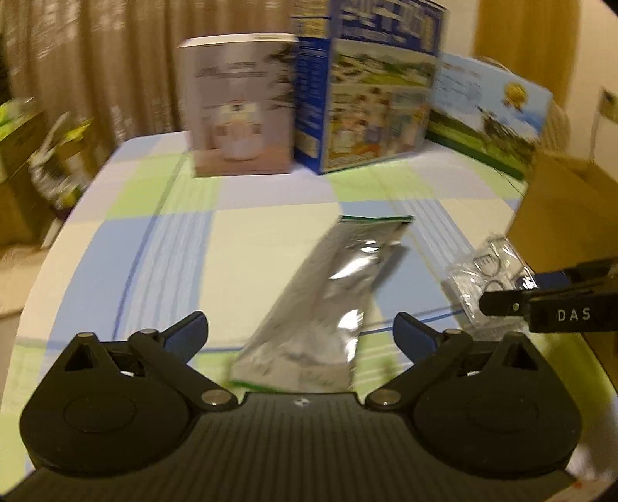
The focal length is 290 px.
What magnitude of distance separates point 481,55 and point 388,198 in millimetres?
522

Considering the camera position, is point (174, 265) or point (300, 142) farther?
point (300, 142)

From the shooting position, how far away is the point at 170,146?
1.485ft

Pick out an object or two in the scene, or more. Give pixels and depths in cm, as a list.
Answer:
- silver foil bag (328, 305): 17.3 cm

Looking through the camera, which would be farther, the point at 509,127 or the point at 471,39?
the point at 471,39

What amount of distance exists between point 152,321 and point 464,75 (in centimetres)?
62.8

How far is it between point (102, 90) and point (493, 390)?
159.8 cm

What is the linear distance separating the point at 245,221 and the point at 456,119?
475 millimetres

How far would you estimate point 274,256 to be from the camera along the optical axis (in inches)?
10.66

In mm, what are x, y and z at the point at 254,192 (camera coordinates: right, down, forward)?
(-58, -66, 350)

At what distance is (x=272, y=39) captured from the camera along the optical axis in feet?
0.890

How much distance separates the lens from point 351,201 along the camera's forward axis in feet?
1.136

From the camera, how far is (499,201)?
382 mm

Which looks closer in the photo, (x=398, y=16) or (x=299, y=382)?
(x=299, y=382)

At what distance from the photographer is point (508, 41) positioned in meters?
0.446

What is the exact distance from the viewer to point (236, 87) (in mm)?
297

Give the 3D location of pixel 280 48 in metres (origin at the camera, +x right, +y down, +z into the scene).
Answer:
(-0.024, -0.223, 0.273)

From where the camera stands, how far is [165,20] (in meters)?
0.850
